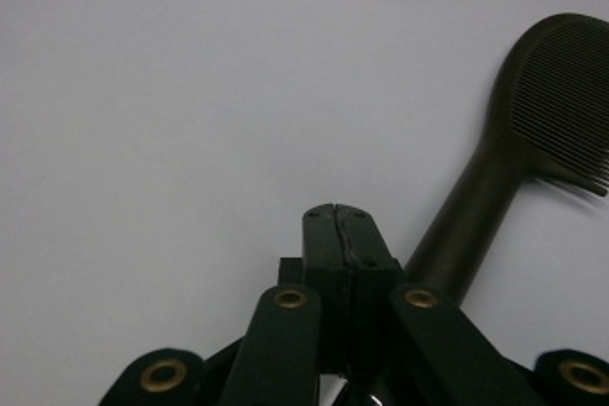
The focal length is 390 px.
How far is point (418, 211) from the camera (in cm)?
14.0
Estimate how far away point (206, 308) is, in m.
0.124
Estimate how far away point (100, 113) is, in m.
0.166
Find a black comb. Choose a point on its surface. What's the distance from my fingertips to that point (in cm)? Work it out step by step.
Where the fingertips would meet: pixel (331, 236), depth ~ 11.2 cm
Black comb: pixel (575, 59), depth ~ 16.7 cm
Ahead = object depth - fingertip depth = 16.7 - 11.2 = 5.5 cm
Right of the fingertips ~ 11.1 cm
Down from the fingertips ~ -7.3 cm
Total distance = sqrt(ahead**2 + right**2 + down**2) = sqrt(5.5**2 + 11.1**2 + (-7.3)**2) = 14.4 cm
